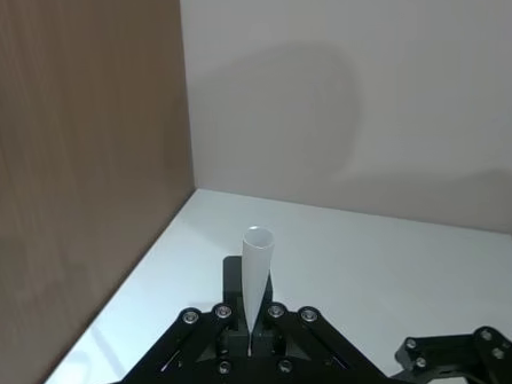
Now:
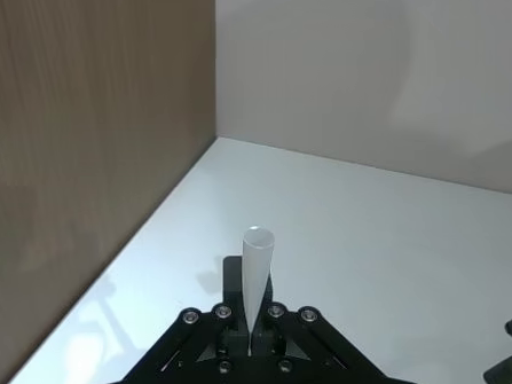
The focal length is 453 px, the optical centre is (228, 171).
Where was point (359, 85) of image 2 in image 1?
[319, 136]
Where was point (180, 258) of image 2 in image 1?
[162, 306]
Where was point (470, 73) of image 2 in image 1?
[415, 122]
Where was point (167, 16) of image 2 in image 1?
[141, 89]
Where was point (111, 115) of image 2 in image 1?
[93, 180]
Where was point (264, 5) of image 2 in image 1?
[229, 70]
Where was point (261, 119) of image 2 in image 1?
[235, 170]
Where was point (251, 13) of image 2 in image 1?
[218, 77]
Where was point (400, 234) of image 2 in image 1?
[363, 271]
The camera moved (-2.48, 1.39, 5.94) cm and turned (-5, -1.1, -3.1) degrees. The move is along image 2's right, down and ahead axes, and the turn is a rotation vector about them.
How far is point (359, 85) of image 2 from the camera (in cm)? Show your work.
Match in image 1: (319, 136)
Lens distortion: small
Without the rotation = (319, 136) rotated by (5, 1.1, 3.1) degrees = (332, 101)
Disparity in x = 332 - 359 = -27 px
Pixels from centre = 332 - 228 = 104 px
Depth = (focal length · move right - pixels from centre · move ahead) / disparity = (453 · (-2.48) - 104 · 5.94) / (-27) = (-1123.44 - 617.76) / (-27) = -1741.2 / (-27) = 64.5 cm
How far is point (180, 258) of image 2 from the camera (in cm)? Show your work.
Match in image 1: (162, 306)
Lens distortion: small
Without the rotation = (162, 306) rotated by (5, 1.1, 3.1) degrees = (166, 260)
Disparity in x = 166 - 180 = -14 px
Pixels from centre = 166 - 228 = -62 px
Depth = (focal length · move right - pixels from centre · move ahead) / disparity = (453 · (-2.48) - (-62) · 5.94) / (-14) = (-1123.44 - (-368.28)) / (-14) = -755.16 / (-14) = 53.9 cm
